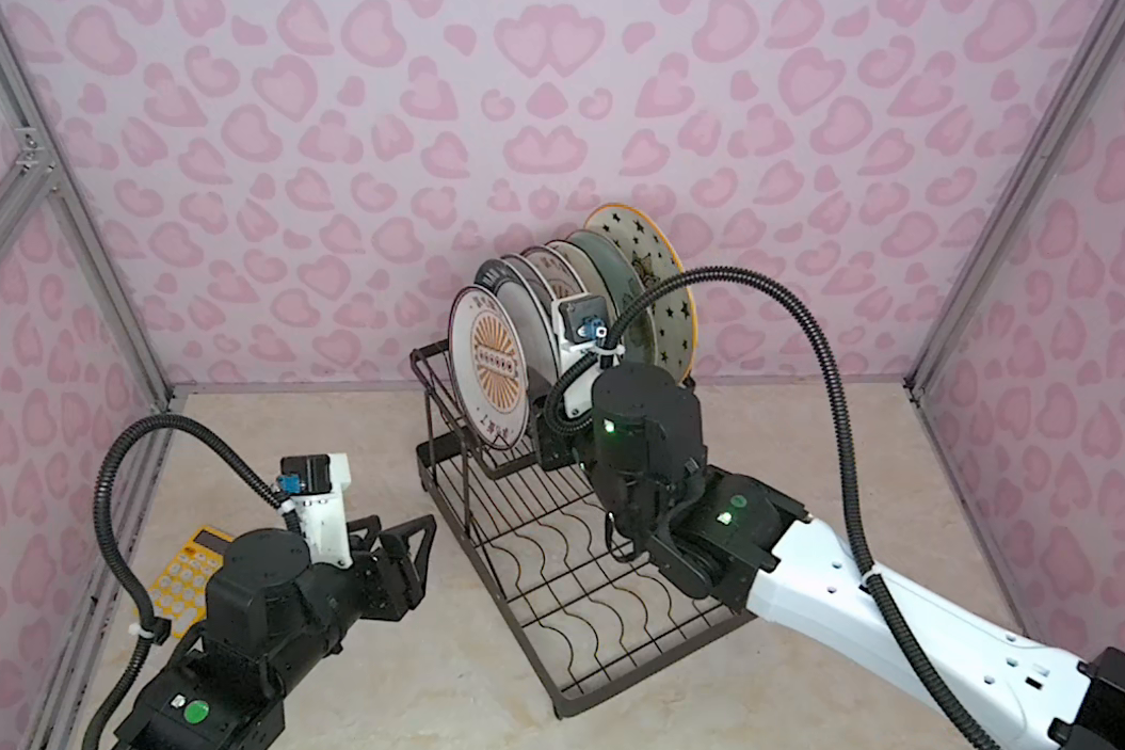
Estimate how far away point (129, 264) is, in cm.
109.4
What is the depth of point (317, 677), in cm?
94.1
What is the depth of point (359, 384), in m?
1.261
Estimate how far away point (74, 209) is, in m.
0.999
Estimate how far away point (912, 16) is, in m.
0.865
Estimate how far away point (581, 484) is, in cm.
107.7
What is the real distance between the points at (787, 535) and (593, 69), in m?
0.632
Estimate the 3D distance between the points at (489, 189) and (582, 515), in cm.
43.9
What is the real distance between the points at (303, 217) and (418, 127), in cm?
20.0
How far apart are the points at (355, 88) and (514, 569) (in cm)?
60.3
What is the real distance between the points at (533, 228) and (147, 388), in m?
0.644
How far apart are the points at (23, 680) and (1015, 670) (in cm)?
99.1
